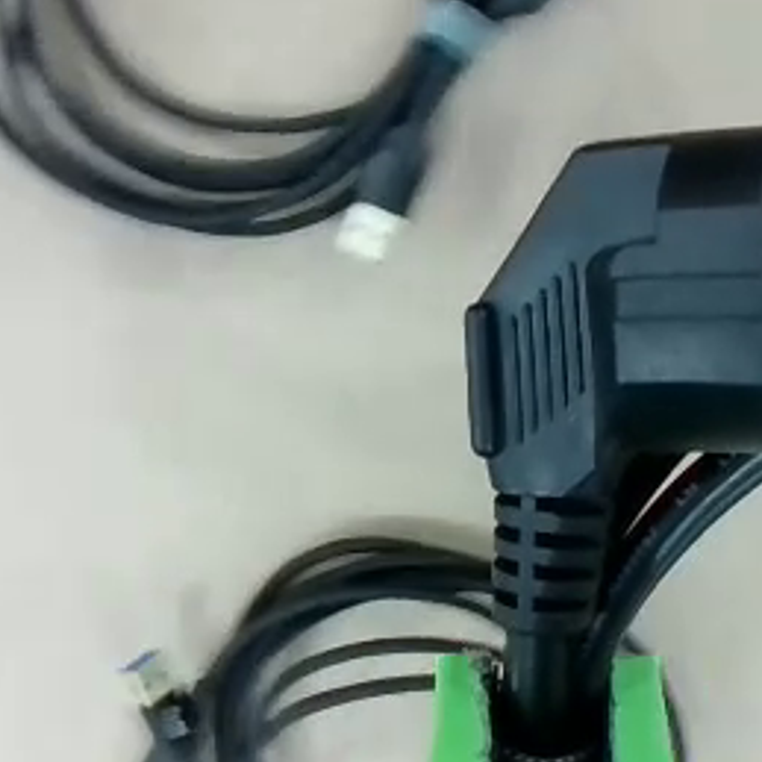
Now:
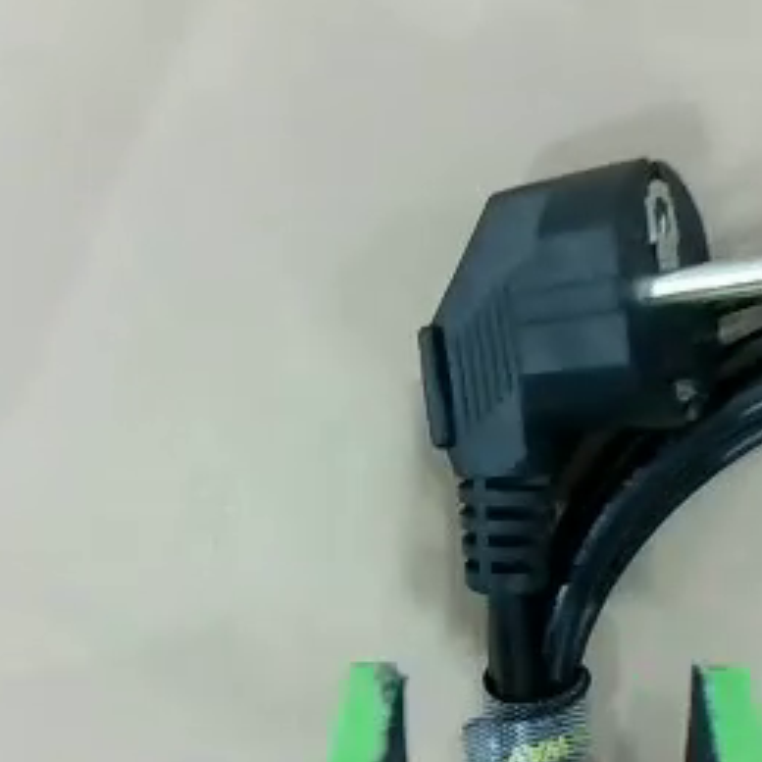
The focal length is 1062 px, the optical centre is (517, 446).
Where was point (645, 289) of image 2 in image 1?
moved
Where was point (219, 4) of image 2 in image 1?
out of view
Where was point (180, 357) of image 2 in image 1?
out of view
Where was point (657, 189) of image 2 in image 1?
moved
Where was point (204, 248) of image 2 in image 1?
out of view
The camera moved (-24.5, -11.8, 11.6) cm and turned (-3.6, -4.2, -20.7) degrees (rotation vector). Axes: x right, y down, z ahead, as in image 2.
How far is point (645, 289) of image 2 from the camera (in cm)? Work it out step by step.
Same point in image 1: it moved, so can't triangulate
Estimated depth ≈ 13.3 cm
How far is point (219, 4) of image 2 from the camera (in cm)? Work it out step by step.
Same point in image 1: out of view, so can't triangulate
Estimated depth ≈ 15.7 cm
